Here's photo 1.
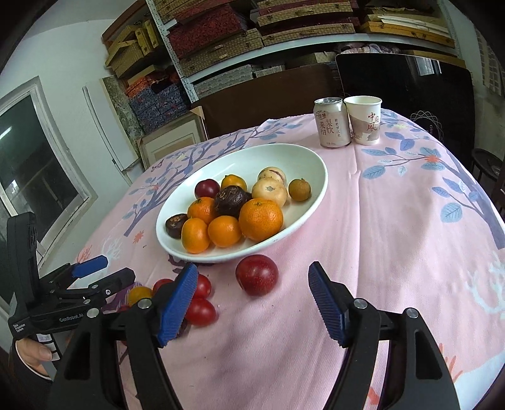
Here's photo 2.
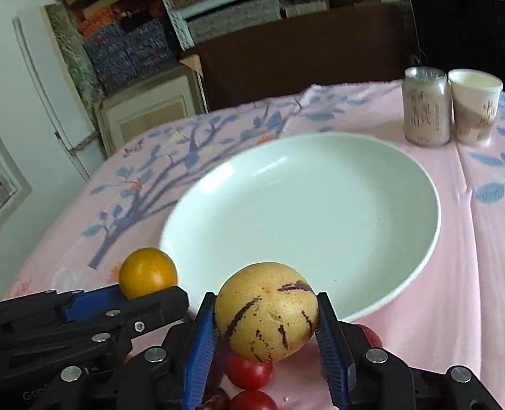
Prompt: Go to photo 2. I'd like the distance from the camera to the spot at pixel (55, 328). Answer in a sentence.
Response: Its depth is about 8.8 cm.

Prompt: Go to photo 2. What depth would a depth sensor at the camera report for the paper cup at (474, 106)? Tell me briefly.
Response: 24.9 cm or so.

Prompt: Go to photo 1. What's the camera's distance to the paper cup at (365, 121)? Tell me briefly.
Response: Estimated at 26.7 cm.

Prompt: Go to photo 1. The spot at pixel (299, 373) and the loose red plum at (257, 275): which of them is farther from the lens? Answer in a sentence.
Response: It would be the loose red plum at (257, 275).

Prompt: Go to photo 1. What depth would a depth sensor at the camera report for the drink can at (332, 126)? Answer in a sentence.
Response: Its depth is about 30.0 cm.

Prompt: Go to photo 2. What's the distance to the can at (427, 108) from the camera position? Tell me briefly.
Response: 28.1 cm, roughly.

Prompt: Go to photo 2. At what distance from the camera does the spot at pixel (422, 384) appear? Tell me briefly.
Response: Around 5.9 cm.

